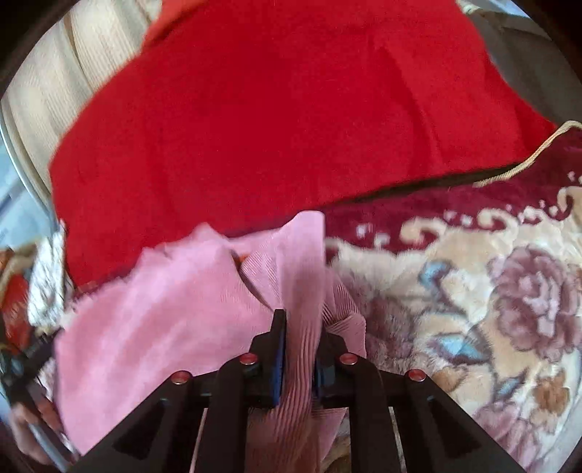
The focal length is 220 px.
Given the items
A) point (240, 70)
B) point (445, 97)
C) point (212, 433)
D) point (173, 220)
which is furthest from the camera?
point (173, 220)

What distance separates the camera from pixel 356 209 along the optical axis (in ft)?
0.843

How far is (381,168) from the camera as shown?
0.916ft

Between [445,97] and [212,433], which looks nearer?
[212,433]

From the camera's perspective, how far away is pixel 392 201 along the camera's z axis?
0.814 ft

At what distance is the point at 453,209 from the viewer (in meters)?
0.207

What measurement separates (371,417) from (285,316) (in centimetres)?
7.3

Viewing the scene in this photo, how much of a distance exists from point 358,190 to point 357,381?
274 millimetres

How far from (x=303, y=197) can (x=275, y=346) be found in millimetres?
256

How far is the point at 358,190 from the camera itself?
296 millimetres

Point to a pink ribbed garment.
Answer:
(171, 309)

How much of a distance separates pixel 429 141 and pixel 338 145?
0.451ft

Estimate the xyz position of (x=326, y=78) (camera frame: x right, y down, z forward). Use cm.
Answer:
(4.8, -27.4, 26.1)

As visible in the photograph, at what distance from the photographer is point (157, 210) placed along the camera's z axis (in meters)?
0.371

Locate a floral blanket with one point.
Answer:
[491,291]

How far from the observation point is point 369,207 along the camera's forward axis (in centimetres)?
25.2

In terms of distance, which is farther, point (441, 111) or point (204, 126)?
point (204, 126)

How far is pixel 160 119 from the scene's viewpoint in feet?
1.067

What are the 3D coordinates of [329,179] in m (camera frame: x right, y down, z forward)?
(0.049, -0.109, 0.301)
